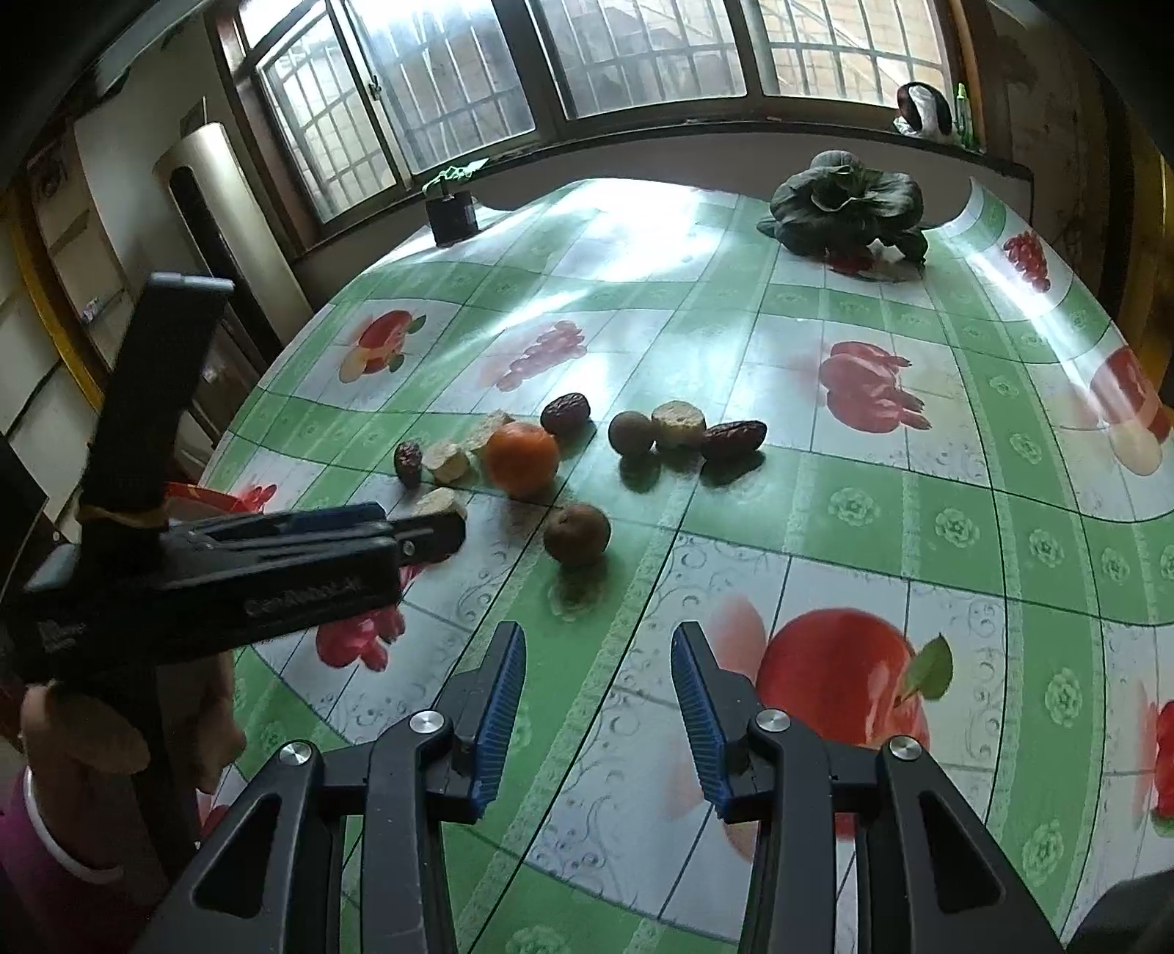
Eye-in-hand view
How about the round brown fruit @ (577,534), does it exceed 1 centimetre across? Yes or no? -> Yes
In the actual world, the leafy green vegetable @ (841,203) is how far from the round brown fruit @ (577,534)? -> ~39.9 centimetres
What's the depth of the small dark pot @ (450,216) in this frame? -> ~44.0 centimetres
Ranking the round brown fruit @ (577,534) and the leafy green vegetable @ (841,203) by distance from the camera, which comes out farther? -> The leafy green vegetable
